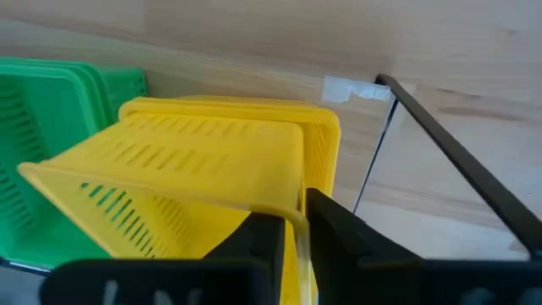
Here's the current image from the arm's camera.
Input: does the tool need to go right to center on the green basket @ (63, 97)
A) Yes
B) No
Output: B
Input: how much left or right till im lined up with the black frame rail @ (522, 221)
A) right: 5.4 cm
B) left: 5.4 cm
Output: A
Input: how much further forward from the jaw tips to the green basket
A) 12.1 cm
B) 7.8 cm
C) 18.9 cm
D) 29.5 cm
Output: A
